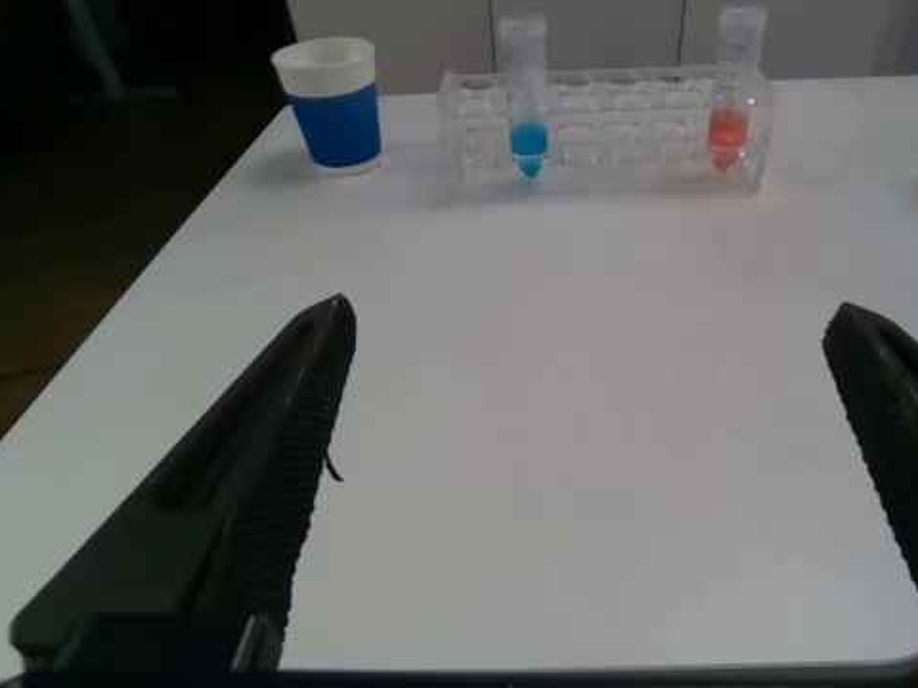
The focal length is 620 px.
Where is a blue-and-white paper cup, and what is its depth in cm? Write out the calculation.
Pixel: (324, 67)
Edge pixels: (322, 38), (331, 173)
Size in pixels = sqrt((331 - 322)^2 + (173 - 38)^2) = 135 px
True size ≈ 10.7 cm
Distance = focal length * true size / size in pixels = 620 * 10.7 / 135 = 49.1 cm
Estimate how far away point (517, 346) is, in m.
0.345
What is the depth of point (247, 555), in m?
0.070
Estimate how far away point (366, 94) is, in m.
0.481
